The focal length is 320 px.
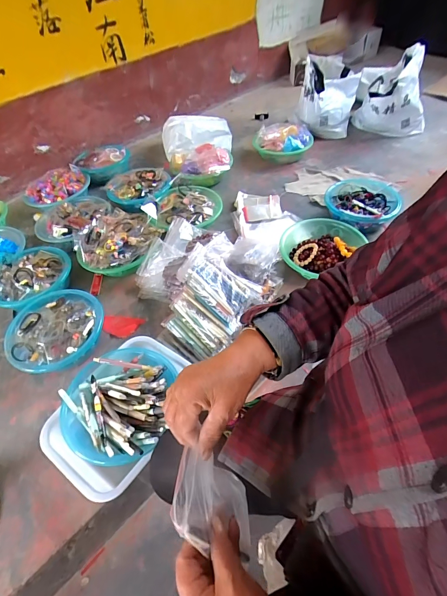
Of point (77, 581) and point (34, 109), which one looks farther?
point (34, 109)

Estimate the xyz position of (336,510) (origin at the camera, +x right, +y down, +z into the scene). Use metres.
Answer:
(0.101, 0.189, 0.286)

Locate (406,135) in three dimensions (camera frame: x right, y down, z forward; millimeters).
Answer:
(792, -705, 1391)

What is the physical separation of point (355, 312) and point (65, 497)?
637 millimetres

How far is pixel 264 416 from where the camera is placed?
18.50 inches

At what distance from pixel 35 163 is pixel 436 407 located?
157.5 cm

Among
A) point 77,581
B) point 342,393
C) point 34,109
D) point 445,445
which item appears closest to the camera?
point 445,445

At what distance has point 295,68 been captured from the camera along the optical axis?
1797mm

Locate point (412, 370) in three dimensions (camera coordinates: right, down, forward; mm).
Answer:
(134, 52, 228)

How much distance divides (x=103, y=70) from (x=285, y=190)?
0.92 metres

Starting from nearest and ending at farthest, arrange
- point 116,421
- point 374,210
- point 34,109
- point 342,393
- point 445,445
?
point 445,445 → point 342,393 → point 116,421 → point 374,210 → point 34,109

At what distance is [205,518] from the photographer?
12.51 inches

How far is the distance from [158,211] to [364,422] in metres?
0.96

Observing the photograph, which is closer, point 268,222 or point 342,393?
point 342,393

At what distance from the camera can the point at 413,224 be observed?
0.923 ft

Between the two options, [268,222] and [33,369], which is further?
[268,222]

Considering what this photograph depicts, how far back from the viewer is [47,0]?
44.02 inches

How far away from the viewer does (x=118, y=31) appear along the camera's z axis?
131.3cm

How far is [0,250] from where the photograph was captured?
103.1 cm

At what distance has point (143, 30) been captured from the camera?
4.337 feet

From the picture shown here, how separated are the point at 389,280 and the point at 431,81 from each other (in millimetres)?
2165

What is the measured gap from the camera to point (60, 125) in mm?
1338

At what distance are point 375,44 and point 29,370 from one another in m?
2.72
